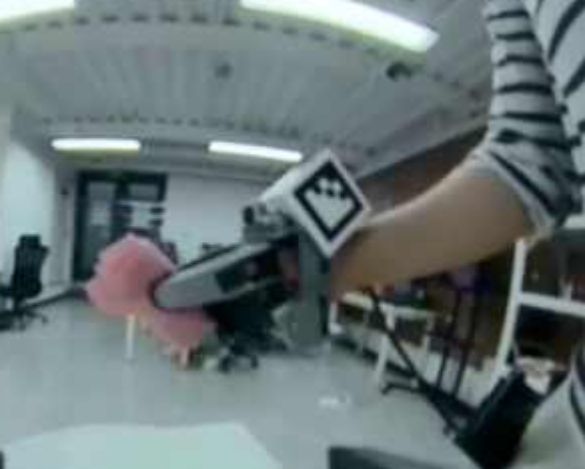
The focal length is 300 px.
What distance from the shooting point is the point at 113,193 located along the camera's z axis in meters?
4.12

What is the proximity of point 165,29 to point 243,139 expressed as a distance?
2.02m

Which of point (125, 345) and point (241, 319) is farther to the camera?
point (125, 345)

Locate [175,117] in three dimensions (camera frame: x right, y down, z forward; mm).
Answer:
(-1396, -1578, 3717)

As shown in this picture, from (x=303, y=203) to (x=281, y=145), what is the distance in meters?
4.21

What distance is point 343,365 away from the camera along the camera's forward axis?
3.18 m

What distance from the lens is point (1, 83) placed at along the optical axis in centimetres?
220.5

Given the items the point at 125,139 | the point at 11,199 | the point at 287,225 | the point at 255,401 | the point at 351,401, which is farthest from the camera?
the point at 125,139

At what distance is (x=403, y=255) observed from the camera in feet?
0.97

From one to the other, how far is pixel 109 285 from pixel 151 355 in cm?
267.8

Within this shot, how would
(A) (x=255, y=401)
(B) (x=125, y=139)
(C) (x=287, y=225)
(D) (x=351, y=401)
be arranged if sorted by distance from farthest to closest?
(B) (x=125, y=139) → (D) (x=351, y=401) → (A) (x=255, y=401) → (C) (x=287, y=225)

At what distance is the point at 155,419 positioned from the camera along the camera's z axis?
1384mm

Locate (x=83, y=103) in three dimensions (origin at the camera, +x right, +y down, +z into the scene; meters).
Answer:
(-2.341, -1.761, 3.052)

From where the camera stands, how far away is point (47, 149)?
3523 mm

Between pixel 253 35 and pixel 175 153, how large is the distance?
2335 millimetres

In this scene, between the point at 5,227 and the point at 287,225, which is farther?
the point at 5,227

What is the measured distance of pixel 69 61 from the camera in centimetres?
228.2

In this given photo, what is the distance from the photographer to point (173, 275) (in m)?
0.24

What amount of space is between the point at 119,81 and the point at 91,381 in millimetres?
3010

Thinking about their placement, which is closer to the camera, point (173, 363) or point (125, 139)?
point (173, 363)

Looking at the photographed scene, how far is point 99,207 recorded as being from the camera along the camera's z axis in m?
4.02

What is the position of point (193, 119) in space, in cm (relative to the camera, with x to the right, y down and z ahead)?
(-118.5, -154.5, 381.2)

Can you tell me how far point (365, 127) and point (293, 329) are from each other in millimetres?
4043
